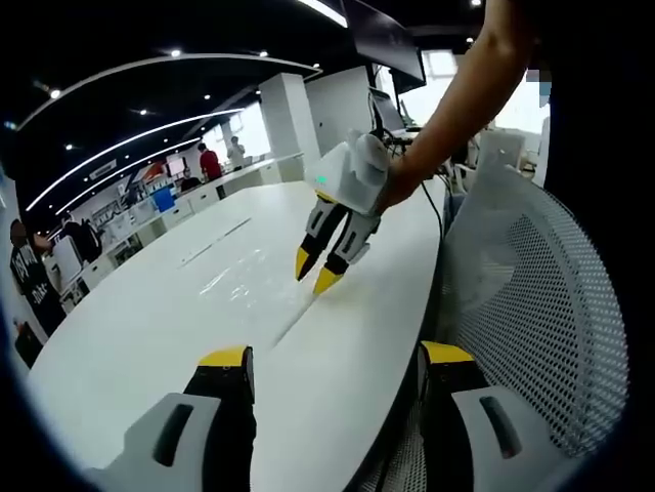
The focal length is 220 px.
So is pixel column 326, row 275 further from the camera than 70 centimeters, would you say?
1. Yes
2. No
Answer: 2
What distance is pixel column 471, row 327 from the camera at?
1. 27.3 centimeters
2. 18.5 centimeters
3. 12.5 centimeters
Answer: 2
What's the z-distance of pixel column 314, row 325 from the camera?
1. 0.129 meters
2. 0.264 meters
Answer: 2
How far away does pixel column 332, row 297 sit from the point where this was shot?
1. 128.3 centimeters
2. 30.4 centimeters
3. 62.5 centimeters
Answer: 2
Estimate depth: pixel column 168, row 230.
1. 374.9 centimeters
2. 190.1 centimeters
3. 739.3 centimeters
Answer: 2
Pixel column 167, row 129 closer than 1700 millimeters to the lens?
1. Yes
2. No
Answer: 2
